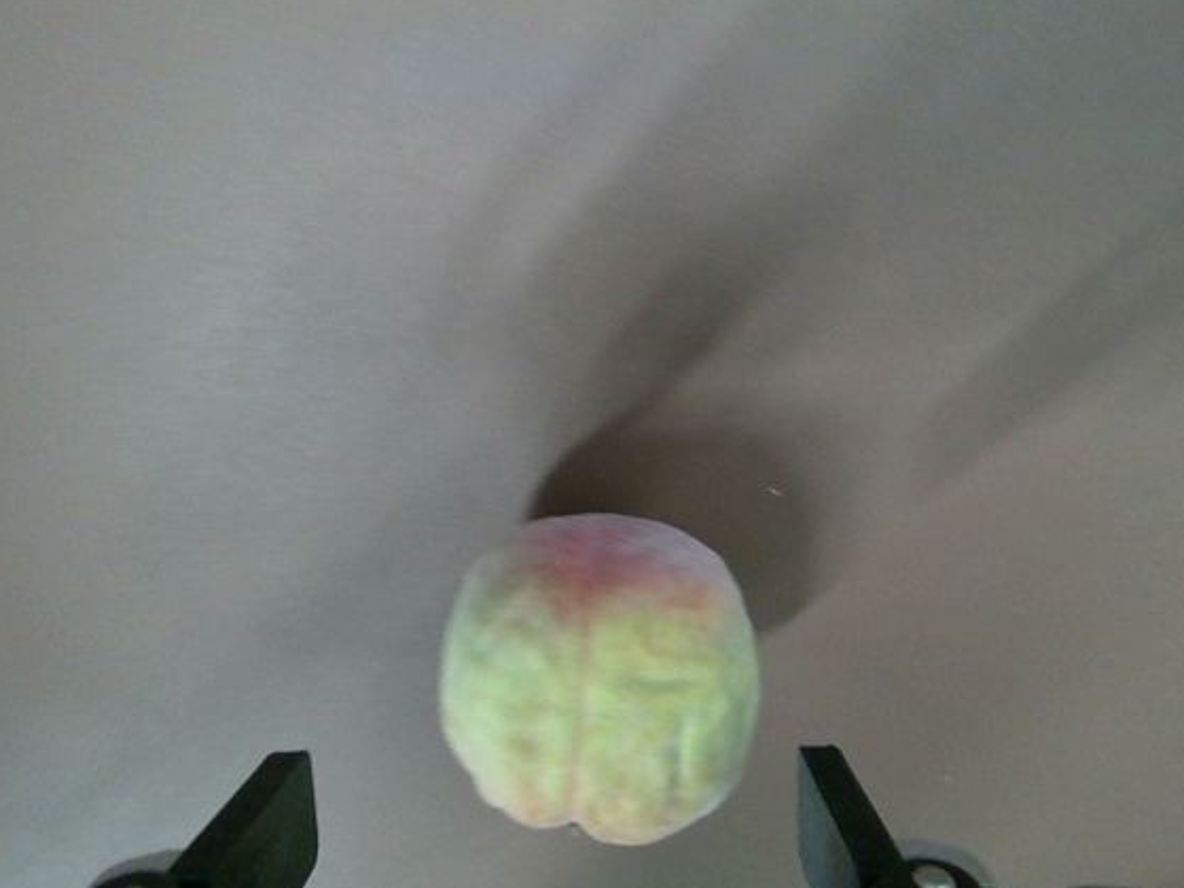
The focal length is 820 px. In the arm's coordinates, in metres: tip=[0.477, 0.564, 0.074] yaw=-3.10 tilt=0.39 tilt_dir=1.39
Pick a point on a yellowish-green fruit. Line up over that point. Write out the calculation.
Yellowish-green fruit: pixel (600, 675)
Spot straight below the gripper: (557, 763)
Offset right in the picture ≈ 0.008 m
Offset up in the picture ≈ 0.018 m
Picture right, in the arm's axes = (cos(yaw), sin(yaw)) = (cos(-3.10), sin(-3.10)) = (-0.999, -0.042)
Picture up, in the arm's axes = (-sin(yaw), cos(yaw)) = (0.042, -0.999)
Move = offset right * picture right + offset up * picture up = 0.008 * (-0.999, -0.042) + 0.018 * (0.042, -0.999) = (-0.007, -0.018) m
Target = tip + move = (0.477, 0.564) + (-0.007, -0.018) = (0.470, 0.546) m
Length of the move = sqrt((-0.007)^2 + (-0.018)^2) = 0.019 m
Lined up already (within 0.02 m)? 0.019 < 0.02, so yes
